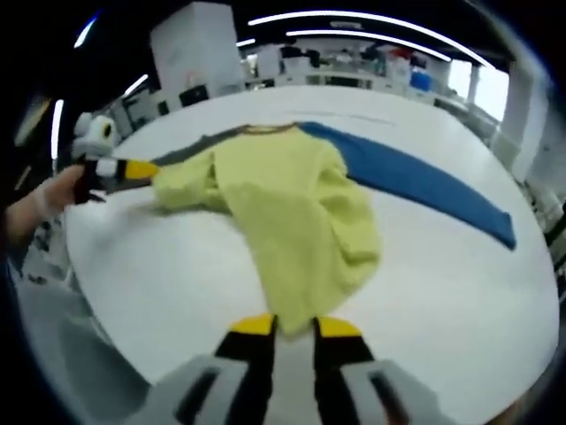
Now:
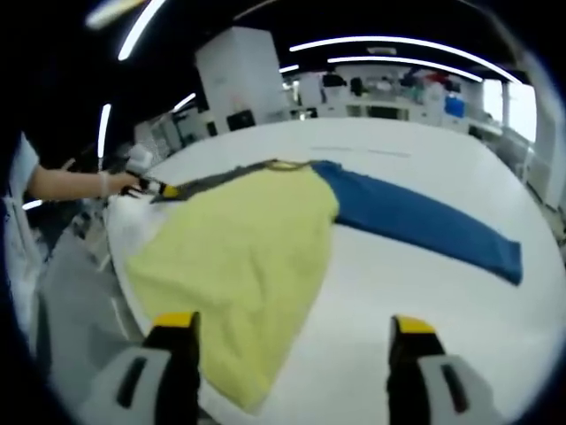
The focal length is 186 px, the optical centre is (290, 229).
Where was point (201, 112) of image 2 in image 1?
[152, 92]
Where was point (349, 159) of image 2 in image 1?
[333, 123]
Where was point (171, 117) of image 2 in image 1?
[121, 103]
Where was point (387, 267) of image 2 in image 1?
[415, 230]
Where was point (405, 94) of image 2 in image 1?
[365, 66]
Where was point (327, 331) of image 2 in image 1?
[383, 308]
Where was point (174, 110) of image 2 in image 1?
[125, 95]
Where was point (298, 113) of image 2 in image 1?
[252, 85]
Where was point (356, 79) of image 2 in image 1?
[314, 51]
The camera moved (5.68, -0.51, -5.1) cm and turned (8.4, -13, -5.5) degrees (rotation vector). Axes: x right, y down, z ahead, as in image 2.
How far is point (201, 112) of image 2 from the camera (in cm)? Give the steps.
Same point in image 1: (152, 92)
Lens distortion: too large to triangulate
Depth by eye ≈ 268.8 cm
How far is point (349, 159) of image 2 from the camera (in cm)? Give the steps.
Same point in image 1: (333, 123)
Lens distortion: too large to triangulate
Depth by eye ≈ 40.6 cm
